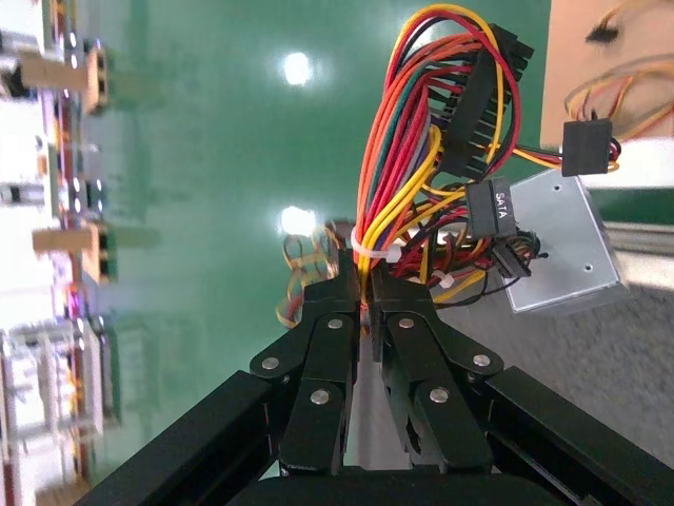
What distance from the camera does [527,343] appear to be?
61.1cm

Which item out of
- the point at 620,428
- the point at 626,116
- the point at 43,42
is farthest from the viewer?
the point at 43,42

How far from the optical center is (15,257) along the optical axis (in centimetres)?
582.5

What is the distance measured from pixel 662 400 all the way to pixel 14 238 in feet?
22.874

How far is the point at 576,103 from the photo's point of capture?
484 millimetres

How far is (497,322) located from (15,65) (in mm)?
6752

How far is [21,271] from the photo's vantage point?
231.86 inches

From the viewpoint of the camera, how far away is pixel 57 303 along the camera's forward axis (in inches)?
242.55

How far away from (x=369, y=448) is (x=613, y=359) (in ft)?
1.695

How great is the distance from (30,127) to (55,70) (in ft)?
2.628

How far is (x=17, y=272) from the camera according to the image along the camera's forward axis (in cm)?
584.8

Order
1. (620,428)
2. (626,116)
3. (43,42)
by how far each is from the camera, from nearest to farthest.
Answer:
(626,116)
(620,428)
(43,42)

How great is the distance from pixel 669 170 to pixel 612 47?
5.25 inches

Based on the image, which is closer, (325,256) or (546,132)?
(546,132)

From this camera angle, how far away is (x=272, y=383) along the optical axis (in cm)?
10.3

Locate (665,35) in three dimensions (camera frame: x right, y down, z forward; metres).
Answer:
(0.299, -0.199, 0.420)

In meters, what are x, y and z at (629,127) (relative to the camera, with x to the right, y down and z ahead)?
(0.284, -0.123, 0.447)

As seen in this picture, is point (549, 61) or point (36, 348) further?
point (36, 348)

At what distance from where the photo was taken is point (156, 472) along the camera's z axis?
0.252 ft

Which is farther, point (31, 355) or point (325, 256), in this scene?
point (31, 355)

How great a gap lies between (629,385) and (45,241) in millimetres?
6775

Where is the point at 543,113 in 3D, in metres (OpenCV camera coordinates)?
(0.236, -0.160, 0.526)

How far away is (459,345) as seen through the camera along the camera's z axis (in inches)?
4.59
